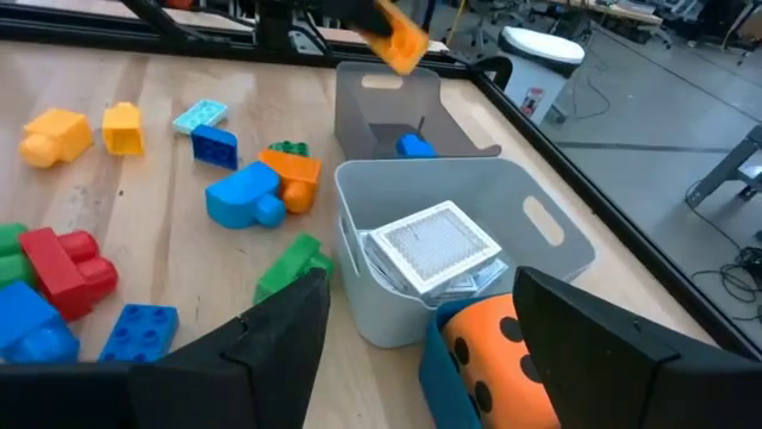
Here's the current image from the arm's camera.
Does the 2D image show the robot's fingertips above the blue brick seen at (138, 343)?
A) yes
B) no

A

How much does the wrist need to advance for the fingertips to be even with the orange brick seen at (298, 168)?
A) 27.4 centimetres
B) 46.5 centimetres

A

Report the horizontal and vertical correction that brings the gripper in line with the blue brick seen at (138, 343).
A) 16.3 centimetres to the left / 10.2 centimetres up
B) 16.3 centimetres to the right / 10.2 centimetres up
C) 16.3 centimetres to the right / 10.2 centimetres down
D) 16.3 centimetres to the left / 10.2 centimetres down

D

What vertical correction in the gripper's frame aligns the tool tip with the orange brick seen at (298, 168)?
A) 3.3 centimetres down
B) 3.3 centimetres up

A

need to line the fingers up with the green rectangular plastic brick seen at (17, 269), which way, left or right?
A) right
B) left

B

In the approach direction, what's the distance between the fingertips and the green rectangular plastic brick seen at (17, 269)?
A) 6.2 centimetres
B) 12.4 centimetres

B

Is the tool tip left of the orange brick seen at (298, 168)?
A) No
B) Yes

A

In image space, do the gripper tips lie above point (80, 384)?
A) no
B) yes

B

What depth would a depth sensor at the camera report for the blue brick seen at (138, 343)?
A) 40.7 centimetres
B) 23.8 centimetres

B

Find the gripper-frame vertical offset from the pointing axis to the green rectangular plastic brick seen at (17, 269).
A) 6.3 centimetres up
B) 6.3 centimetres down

B

